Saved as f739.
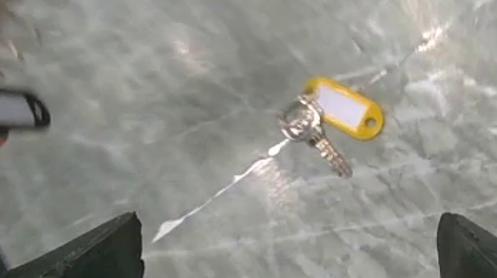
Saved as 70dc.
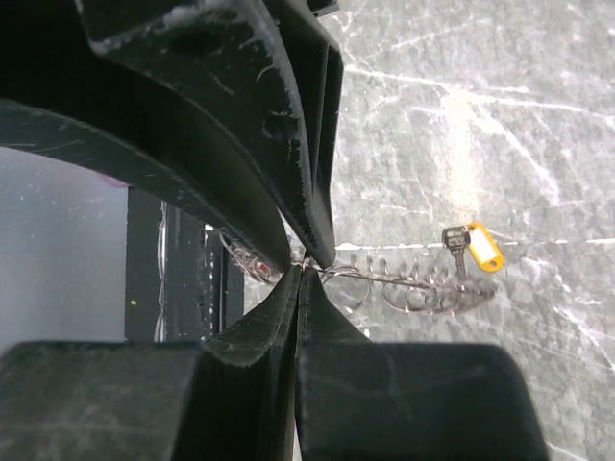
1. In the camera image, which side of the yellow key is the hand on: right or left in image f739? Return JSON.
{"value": "left"}
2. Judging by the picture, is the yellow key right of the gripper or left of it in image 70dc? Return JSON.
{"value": "right"}
